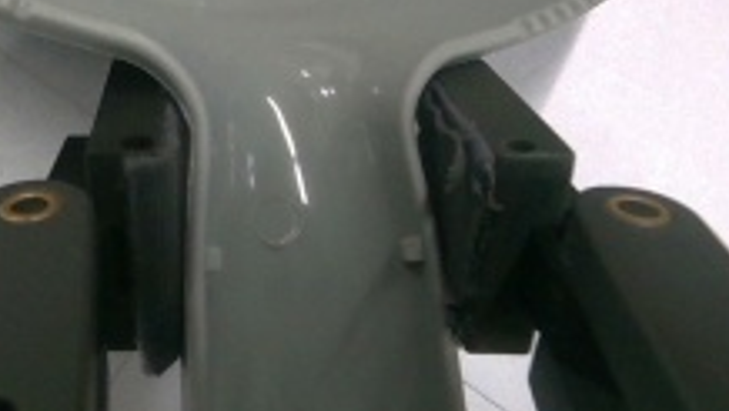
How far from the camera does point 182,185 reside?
80 mm

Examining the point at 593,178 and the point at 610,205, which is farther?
the point at 593,178

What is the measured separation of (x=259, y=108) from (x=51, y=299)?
0.127 feet

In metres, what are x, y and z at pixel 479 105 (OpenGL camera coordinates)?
(0.013, 0.012, -0.090)

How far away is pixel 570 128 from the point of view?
14.3 cm

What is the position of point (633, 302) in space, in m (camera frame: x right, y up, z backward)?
(0.023, -0.009, -0.070)

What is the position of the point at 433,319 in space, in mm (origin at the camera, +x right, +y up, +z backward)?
(8, -13, -88)

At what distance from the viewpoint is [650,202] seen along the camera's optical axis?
0.279 ft

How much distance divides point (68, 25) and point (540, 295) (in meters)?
0.062

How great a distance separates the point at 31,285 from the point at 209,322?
2.4 centimetres

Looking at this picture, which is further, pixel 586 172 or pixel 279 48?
pixel 586 172

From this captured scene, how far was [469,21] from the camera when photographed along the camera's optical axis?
4.11 inches

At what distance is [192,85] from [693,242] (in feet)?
0.184

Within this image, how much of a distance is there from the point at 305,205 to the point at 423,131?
0.72 inches

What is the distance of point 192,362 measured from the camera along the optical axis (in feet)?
0.267

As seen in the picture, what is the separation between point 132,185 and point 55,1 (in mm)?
28

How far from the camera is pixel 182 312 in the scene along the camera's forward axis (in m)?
0.083

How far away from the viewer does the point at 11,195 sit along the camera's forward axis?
73 millimetres

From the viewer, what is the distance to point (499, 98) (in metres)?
0.092

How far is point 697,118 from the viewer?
0.516 ft

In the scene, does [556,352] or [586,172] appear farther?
[586,172]
